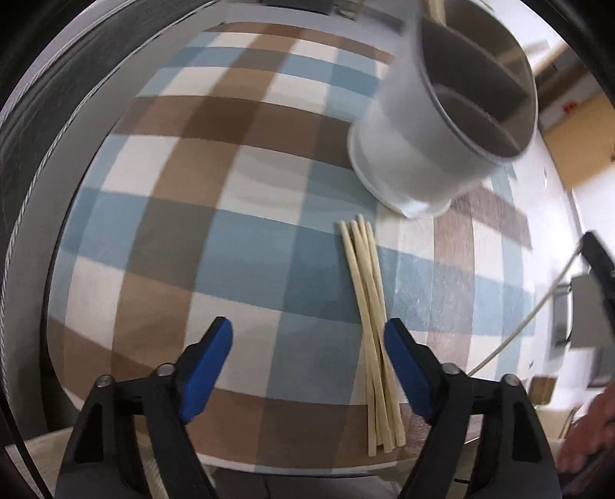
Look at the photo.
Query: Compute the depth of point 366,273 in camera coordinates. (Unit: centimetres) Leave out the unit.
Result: 17.5
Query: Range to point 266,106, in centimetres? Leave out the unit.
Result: 19.8
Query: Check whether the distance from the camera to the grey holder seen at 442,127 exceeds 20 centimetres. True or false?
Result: false
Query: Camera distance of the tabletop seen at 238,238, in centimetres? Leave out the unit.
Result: 16.6
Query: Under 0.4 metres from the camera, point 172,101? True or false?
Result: true
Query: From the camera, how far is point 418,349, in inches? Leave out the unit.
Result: 3.4
